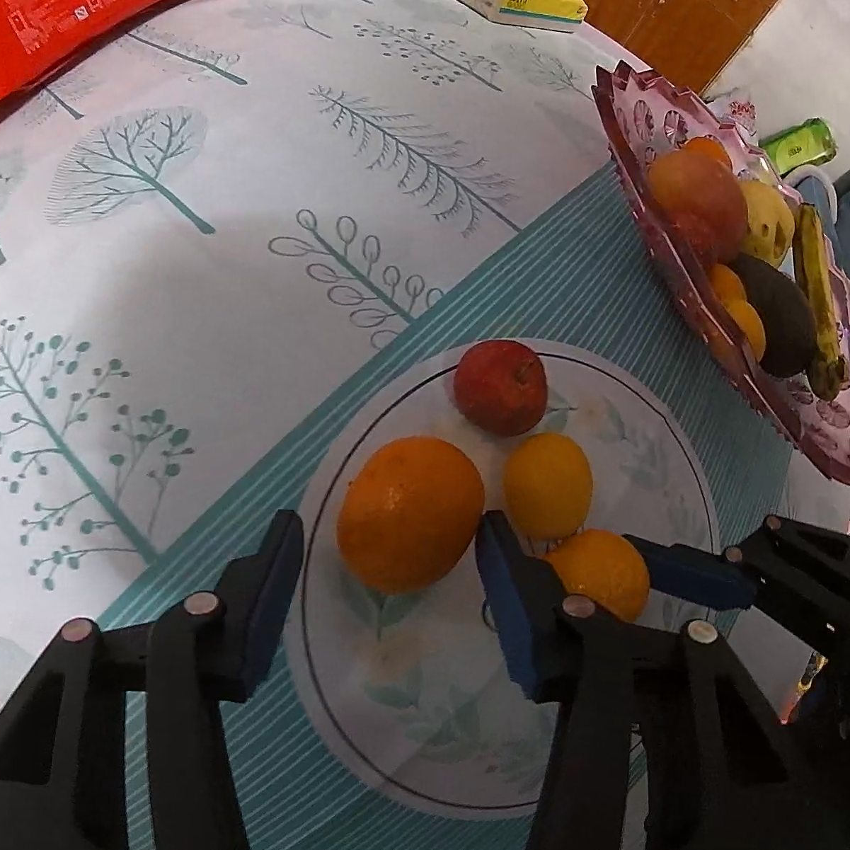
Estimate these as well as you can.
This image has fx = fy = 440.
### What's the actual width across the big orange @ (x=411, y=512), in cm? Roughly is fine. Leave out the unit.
4

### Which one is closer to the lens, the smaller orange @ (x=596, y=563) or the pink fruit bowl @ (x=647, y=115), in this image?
smaller orange

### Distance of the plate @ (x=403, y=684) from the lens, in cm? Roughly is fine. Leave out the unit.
13

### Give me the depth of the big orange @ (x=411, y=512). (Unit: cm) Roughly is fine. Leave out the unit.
11

